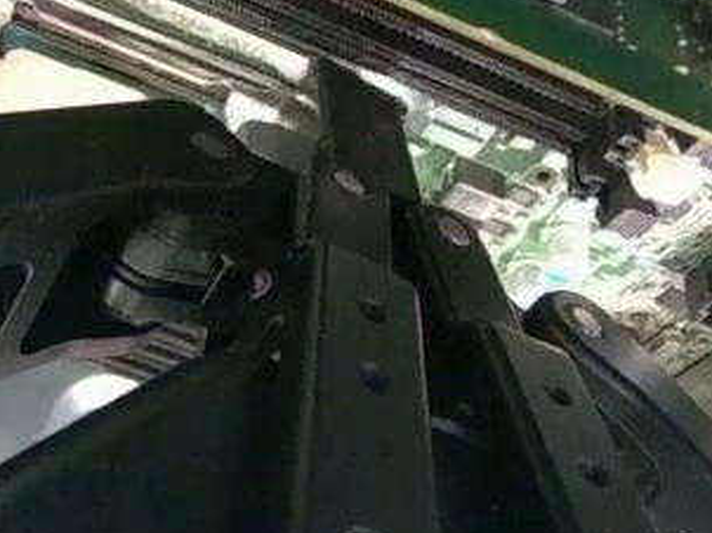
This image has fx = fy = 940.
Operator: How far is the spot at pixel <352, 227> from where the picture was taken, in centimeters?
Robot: The camera is 11.9 cm from the spot at pixel <352, 227>.
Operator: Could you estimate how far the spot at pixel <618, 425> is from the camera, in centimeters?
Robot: Roughly 11.5 cm.
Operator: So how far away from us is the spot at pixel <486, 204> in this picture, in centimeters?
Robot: Around 17.6 cm.
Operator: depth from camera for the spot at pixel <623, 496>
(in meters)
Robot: Maybe 0.089 m.
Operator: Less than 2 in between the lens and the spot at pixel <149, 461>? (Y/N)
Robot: N
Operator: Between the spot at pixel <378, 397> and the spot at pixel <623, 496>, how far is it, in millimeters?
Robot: I get 24 mm.
